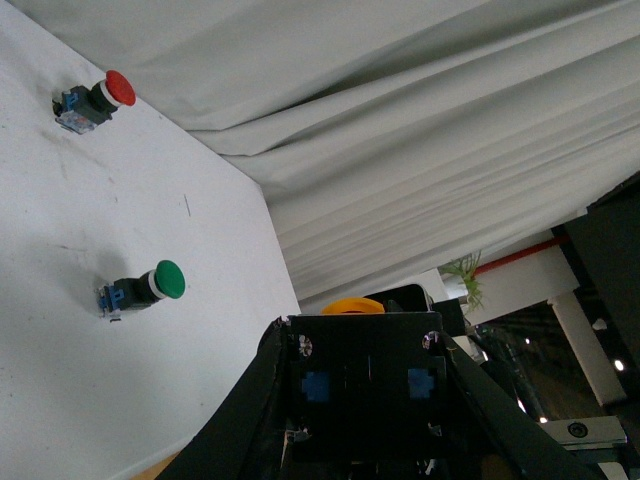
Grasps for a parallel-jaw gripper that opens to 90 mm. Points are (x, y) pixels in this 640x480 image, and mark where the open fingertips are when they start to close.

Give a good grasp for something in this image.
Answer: [[81, 72], [120, 124]]

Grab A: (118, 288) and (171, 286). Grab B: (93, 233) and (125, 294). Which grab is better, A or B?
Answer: A

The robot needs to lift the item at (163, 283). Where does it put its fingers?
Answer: [[134, 260], [159, 316]]

